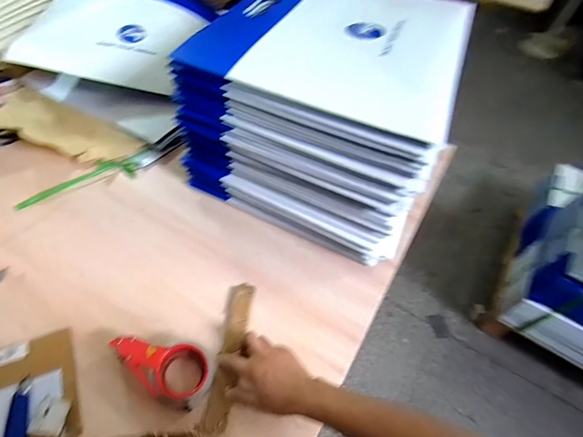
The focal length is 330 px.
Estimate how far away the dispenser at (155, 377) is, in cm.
54.4
